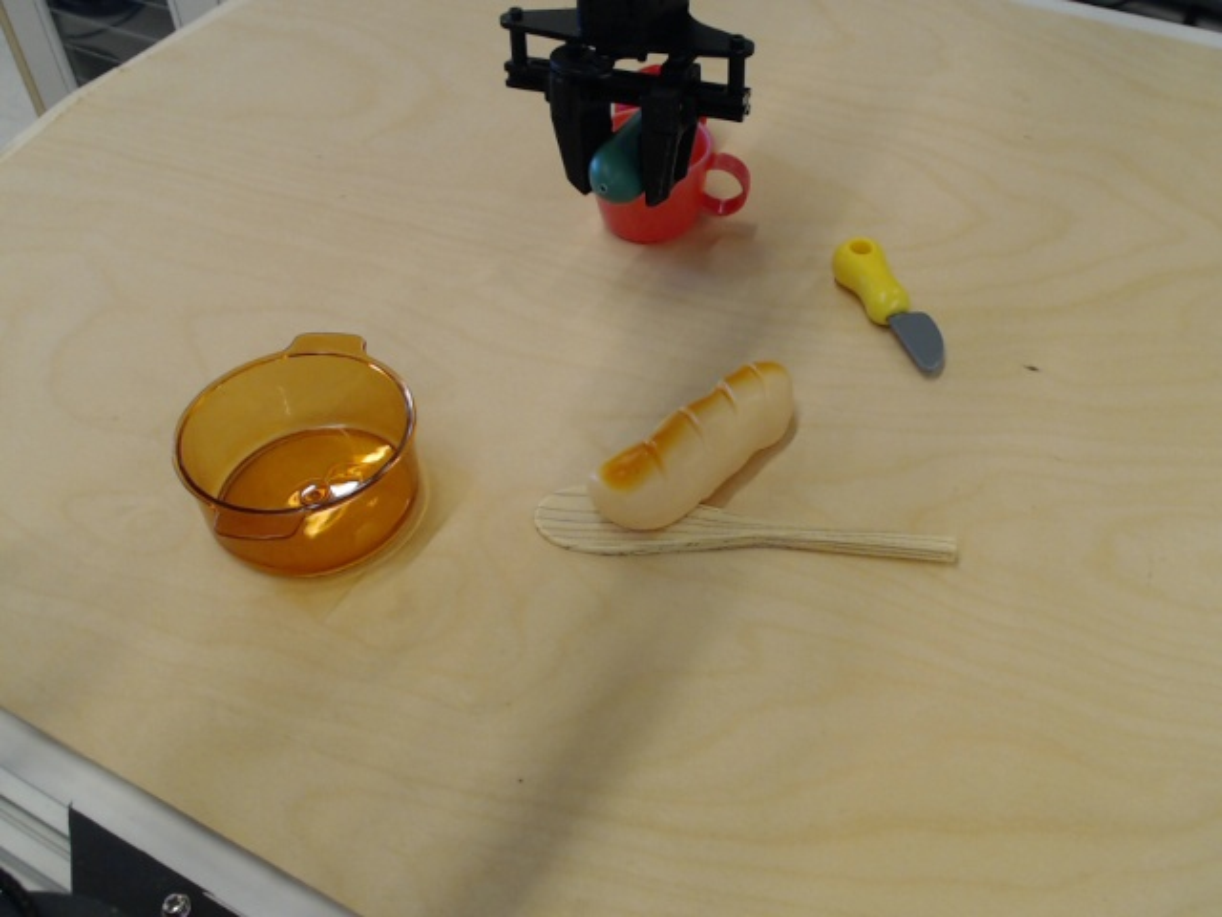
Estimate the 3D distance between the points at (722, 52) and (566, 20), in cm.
6.9
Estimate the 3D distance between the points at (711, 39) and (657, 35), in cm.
2.1
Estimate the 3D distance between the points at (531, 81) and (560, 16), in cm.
2.8
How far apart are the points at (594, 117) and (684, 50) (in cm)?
6.0
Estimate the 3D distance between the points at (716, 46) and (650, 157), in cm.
5.0
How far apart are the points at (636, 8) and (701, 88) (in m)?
0.040
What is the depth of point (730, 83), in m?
0.435
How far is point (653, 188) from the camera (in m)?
0.467
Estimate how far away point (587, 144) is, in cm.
47.5
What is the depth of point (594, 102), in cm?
47.2
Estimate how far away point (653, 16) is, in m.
0.433
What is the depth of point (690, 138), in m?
0.472
